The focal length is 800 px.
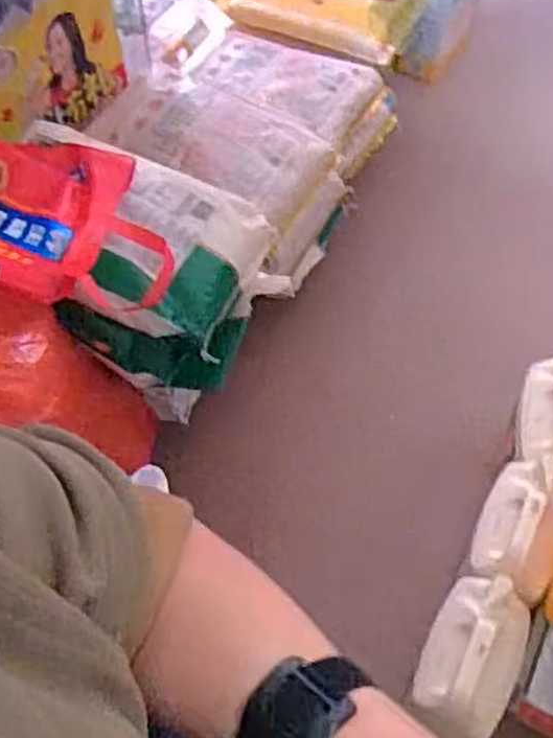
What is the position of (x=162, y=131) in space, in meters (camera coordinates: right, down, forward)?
(-0.204, -0.426, 1.384)

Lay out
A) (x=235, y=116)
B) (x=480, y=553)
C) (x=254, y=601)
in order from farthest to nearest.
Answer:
(x=235, y=116) > (x=480, y=553) > (x=254, y=601)

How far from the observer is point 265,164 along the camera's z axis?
1.40 m

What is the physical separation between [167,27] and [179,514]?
1531mm

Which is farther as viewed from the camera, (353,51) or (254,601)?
(353,51)

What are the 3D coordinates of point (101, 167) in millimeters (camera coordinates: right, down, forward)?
(-258, -298, 1140)

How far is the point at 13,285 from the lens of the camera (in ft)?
3.23

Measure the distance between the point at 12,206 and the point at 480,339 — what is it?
5.257ft

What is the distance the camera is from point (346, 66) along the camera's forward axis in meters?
1.63

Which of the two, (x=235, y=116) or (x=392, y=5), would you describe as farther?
(x=392, y=5)

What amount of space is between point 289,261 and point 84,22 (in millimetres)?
581

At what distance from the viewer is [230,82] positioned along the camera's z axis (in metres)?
1.58

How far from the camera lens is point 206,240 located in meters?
1.18

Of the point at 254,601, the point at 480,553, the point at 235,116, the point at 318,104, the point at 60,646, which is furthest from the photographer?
the point at 318,104

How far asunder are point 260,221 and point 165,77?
0.46 metres

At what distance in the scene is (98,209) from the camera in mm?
1104

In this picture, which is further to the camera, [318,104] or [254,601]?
[318,104]

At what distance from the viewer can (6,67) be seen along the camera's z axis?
1310 mm

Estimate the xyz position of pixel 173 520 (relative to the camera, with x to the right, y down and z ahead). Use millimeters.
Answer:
(-52, 73, 397)

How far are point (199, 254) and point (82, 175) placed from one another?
0.21 metres

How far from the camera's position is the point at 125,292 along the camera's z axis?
1.06m

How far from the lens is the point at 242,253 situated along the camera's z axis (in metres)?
1.22

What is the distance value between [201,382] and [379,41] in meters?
1.00
